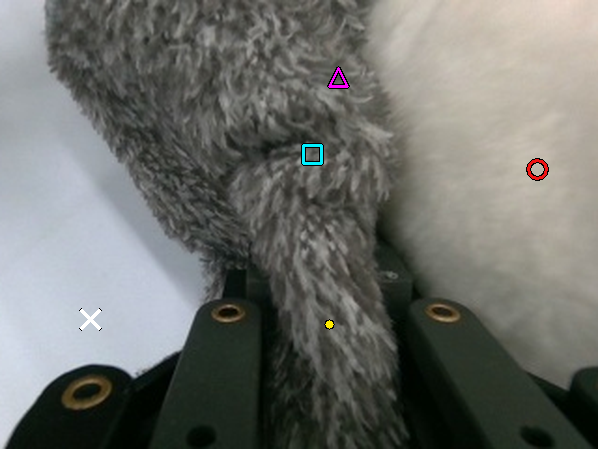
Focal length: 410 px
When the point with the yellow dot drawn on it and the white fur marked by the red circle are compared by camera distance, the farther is the white fur marked by the red circle.
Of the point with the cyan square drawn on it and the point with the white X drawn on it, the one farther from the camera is the point with the white X drawn on it.
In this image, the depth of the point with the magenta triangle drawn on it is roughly 0.078 m.
